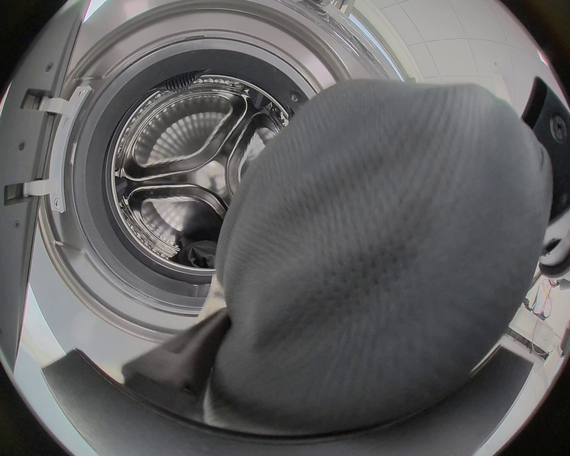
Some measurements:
When the spot at pixel x=289, y=99 and the spot at pixel x=221, y=197 are compared by camera distance, the farther is the spot at pixel x=221, y=197.
From the lens, the spot at pixel x=167, y=329 is about 16 cm away.
Seen from the camera, the spot at pixel x=173, y=288 lies at a depth of 16 cm.
The camera sees the spot at pixel x=197, y=137 at a depth of 34 cm.
Of the pair the spot at pixel x=308, y=87 and the spot at pixel x=178, y=191, the one farther out is the spot at pixel x=178, y=191.
